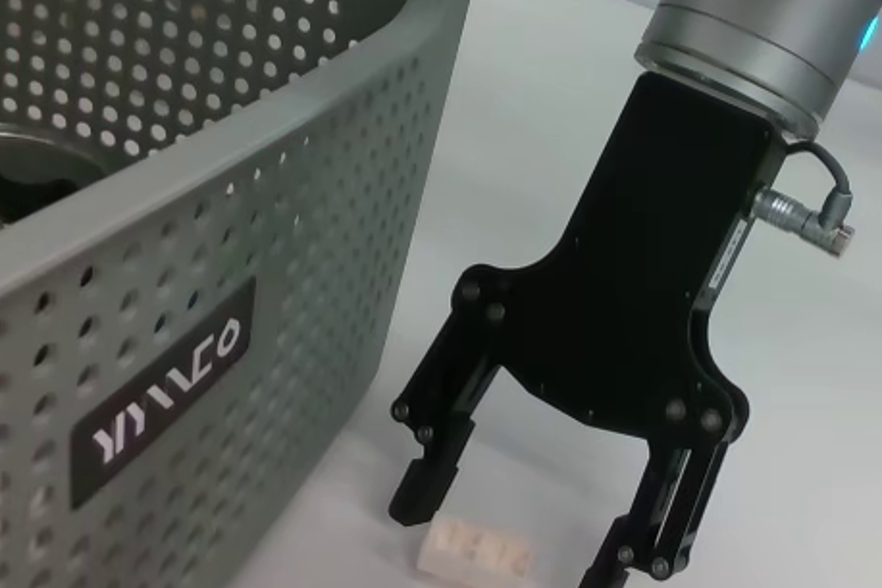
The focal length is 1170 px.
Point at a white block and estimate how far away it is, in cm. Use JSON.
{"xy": [470, 558], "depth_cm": 35.0}
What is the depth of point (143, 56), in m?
0.418
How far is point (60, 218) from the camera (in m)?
0.179
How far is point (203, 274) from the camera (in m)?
0.228
